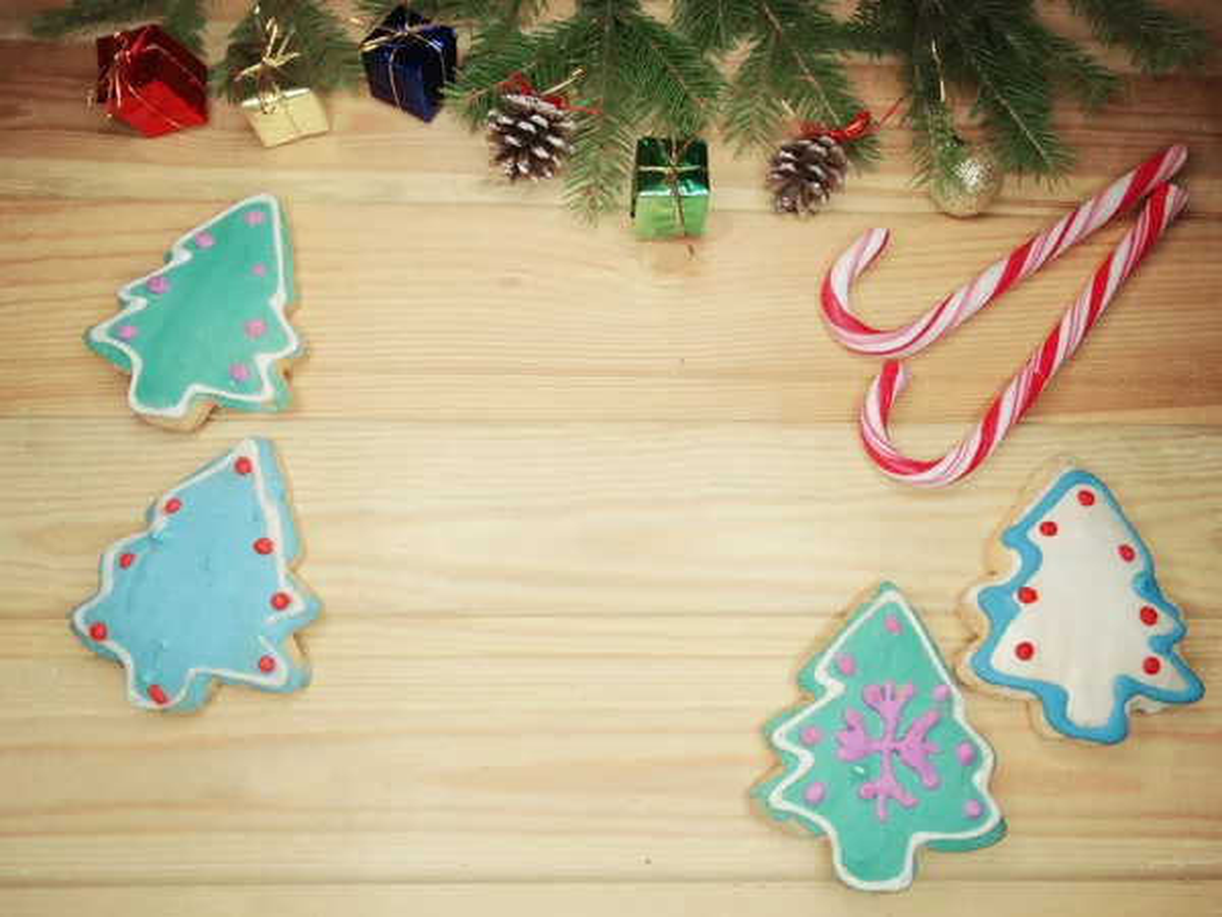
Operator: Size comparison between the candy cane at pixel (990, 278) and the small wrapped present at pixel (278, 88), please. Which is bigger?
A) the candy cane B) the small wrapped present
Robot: A
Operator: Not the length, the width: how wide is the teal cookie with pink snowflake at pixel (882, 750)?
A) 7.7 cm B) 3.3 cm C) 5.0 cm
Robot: A
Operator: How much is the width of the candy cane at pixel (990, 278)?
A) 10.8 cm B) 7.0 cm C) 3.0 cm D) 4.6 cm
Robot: D
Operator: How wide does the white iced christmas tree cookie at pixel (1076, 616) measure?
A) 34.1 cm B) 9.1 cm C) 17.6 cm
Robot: B
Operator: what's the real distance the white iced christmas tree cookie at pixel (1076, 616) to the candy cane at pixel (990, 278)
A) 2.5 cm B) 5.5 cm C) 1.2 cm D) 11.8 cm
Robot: D
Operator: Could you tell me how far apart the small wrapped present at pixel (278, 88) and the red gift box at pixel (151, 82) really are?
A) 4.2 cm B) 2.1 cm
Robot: A
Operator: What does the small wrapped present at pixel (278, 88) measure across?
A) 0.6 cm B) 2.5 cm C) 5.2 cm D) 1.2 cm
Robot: B
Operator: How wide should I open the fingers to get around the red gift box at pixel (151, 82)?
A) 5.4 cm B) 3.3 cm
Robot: B
